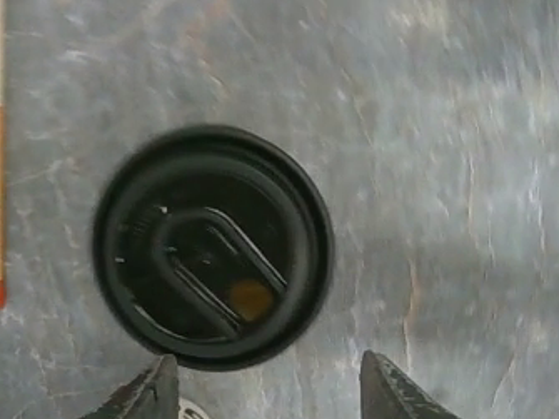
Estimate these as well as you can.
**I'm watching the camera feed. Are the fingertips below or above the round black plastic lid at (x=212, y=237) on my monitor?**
below

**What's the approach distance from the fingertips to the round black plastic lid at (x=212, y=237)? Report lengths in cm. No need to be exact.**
8

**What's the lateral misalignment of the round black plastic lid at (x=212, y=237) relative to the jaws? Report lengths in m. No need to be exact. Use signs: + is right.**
-0.02

